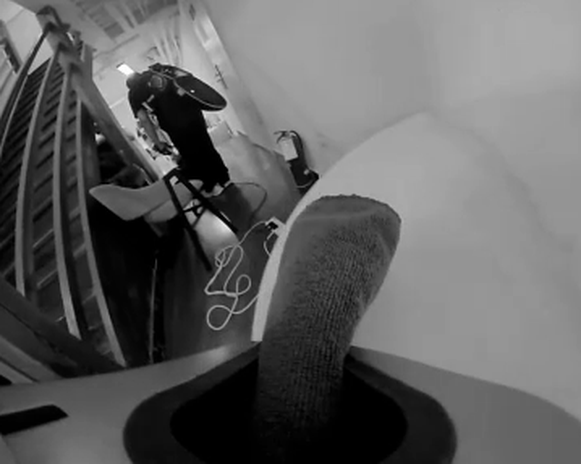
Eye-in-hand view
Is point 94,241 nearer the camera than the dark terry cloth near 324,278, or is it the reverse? Looking at point 94,241 and the dark terry cloth near 324,278, the camera sits closer to the dark terry cloth near 324,278.
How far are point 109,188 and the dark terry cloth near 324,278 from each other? The estimated distance from the dark terry cloth near 324,278 to point 109,188 is 1.373 m.
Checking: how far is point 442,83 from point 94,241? The distance of point 442,83 from point 94,241 is about 1.629 m.
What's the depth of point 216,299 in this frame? Point 216,299 is at a depth of 1.389 m.
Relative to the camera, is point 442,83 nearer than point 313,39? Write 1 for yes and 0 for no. 1
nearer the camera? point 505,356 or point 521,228 Depth-wise, of point 505,356 and point 521,228, the nearer is point 505,356.
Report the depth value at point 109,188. Measured from the camera, point 109,188 is 1.073 m away.
